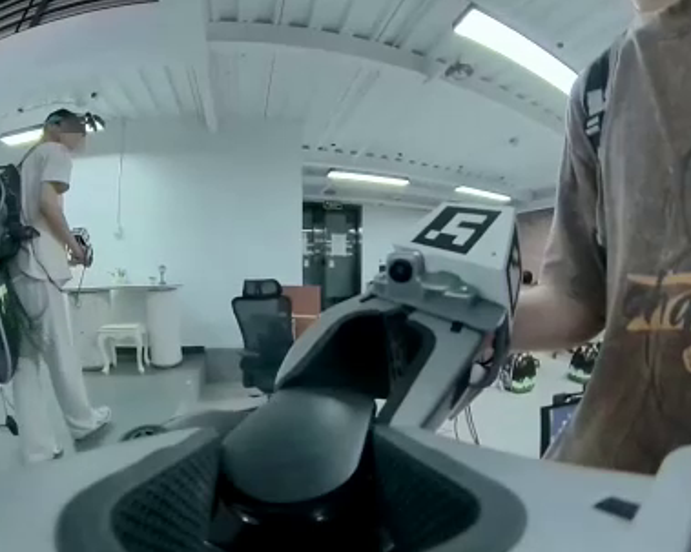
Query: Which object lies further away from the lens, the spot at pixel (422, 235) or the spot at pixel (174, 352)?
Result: the spot at pixel (174, 352)
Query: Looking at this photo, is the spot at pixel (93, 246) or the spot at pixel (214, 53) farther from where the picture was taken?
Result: the spot at pixel (93, 246)
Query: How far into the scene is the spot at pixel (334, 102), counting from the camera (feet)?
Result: 8.6 feet
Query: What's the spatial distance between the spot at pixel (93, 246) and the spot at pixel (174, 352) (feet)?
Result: 4.7 feet
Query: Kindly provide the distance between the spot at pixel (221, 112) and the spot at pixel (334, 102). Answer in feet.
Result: 3.9 feet
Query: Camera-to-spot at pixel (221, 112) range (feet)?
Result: 8.2 feet
